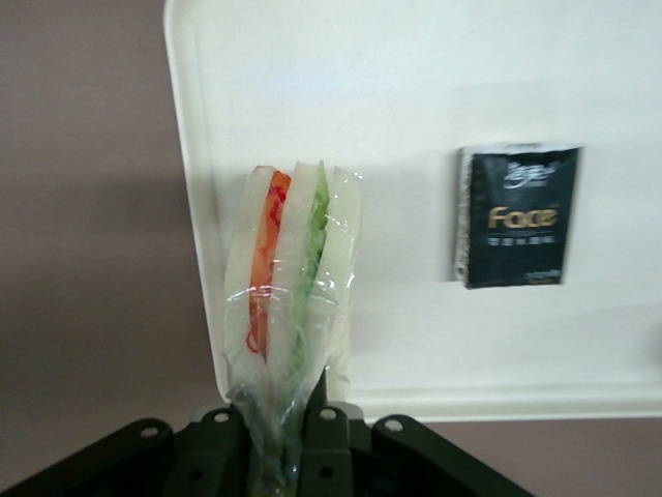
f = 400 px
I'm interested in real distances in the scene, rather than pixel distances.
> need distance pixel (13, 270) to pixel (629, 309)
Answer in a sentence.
The distance from pixel (13, 270) to pixel (629, 309) is 38.4cm.
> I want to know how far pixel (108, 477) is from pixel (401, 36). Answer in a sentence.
In the real scene, pixel (108, 477) and pixel (401, 36) are separated by 21.2cm, point to point.
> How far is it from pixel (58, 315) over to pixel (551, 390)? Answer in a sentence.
Taking depth into account, pixel (58, 315) and pixel (551, 390) are 33.0cm apart.
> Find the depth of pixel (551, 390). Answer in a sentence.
Measured from the camera, pixel (551, 390) is 27.1cm away.
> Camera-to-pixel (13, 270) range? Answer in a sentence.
The estimated depth of pixel (13, 270) from the camera is 24.6cm.
